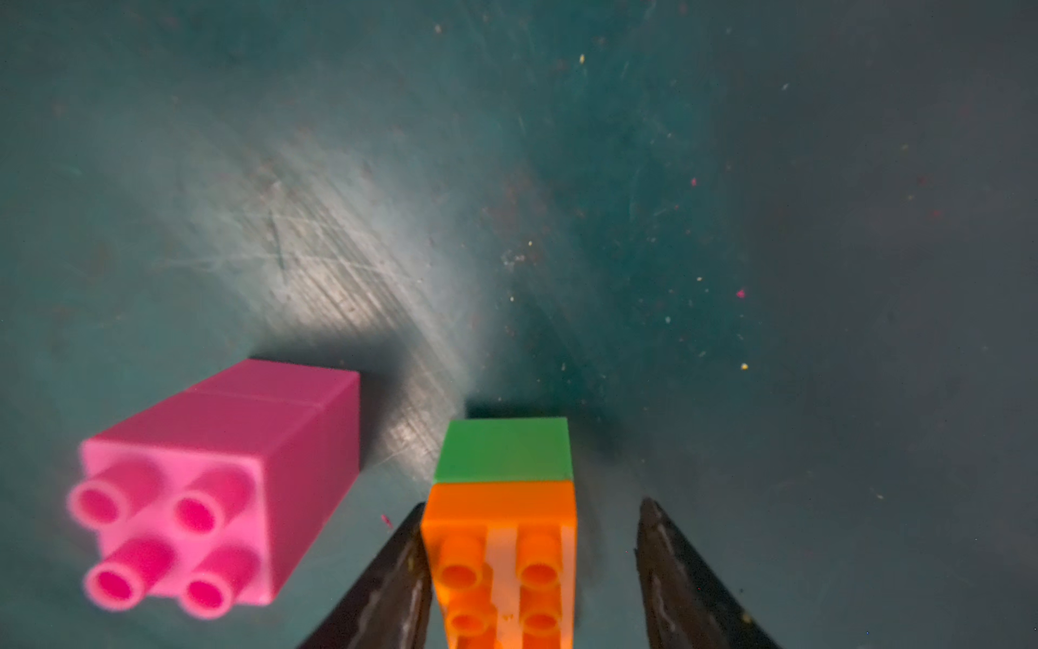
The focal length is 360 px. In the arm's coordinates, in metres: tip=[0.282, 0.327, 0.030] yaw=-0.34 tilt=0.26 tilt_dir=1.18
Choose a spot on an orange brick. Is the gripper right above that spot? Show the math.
Orange brick: pixel (500, 561)
Going straight down, the gripper lands at: (523, 528)
Error right in the image ≈ -0.005 m
Error up in the image ≈ 0.008 m (measured in the arm's xy plane; from this camera angle, the point appears below the landing spot)
Image right, in the arm's axes = (cos(yaw), sin(yaw)) = (cos(-0.34), sin(-0.34)) = (0.943, -0.333)
Image up, in the arm's axes = (-sin(yaw), cos(yaw)) = (0.333, 0.943)
Move = error right × image right + error up × image up = -0.005 × (0.943, -0.333) + 0.008 × (0.333, 0.943) = (-0.002, 0.009) m
New position = tip + move = (0.282, 0.327) + (-0.002, 0.009) = (0.280, 0.336) m
Length of the move = √((-0.002)² + 0.009²) = 0.009 m
Lined up (within 0.02 m)? 0.009 < 0.02, so yes
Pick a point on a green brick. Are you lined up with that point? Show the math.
Green brick: pixel (506, 449)
Going straight down, the gripper lands at: (523, 528)
Error right in the image ≈ -0.005 m
Error up in the image ≈ 0.023 m
Image right, in the arm's axes = (cos(yaw), sin(yaw)) = (cos(-0.34), sin(-0.34)) = (0.943, -0.333)
Image up, in the arm's axes = (-sin(yaw), cos(yaw)) = (0.333, 0.943)
Move = error right × image right + error up × image up = -0.005 × (0.943, -0.333) + 0.023 × (0.333, 0.943) = (0.003, 0.023) m
New position = tip + move = (0.282, 0.327) + (0.003, 0.023) = (0.285, 0.350) m
Length of the move = √(0.003² + 0.023²) = 0.023 m
Lined up (within 0.02 m)? 0.023 ≥ 0.02, so no
